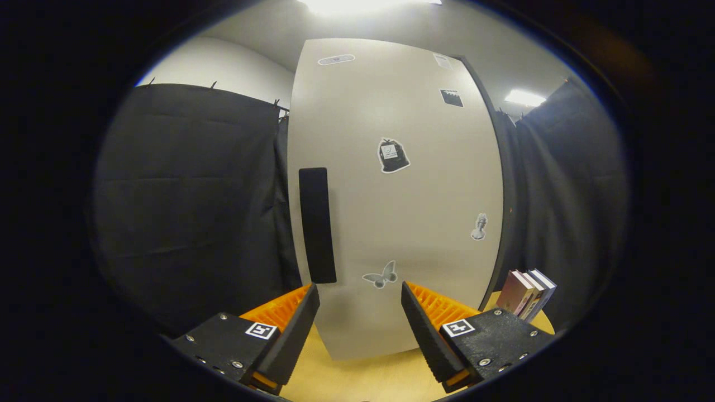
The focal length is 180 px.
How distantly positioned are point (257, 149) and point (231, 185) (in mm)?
332

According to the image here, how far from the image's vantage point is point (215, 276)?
0.608 m

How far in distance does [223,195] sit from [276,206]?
1.079 feet

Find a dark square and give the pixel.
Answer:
(452,97)

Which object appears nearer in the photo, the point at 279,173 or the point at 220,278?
the point at 220,278

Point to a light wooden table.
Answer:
(363, 374)

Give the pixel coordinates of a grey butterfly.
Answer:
(381, 279)

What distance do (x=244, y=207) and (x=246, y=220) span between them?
0.079 metres

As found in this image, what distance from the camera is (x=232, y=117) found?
0.755 m

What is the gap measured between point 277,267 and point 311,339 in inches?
22.96

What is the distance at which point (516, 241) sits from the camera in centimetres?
78.9

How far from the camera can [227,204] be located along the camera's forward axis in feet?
2.437

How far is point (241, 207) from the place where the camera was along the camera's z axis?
81.8 centimetres

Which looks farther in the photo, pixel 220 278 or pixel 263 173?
pixel 263 173

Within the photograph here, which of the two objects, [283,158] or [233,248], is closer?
[233,248]

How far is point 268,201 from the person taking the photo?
96.4cm

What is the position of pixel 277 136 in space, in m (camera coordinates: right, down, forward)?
(-0.599, -0.580, 1.097)

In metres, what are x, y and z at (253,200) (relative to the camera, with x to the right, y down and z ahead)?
(-0.602, -0.048, 0.889)

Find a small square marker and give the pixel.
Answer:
[261, 330]

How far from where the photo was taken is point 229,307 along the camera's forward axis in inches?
24.20

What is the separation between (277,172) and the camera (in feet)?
3.375
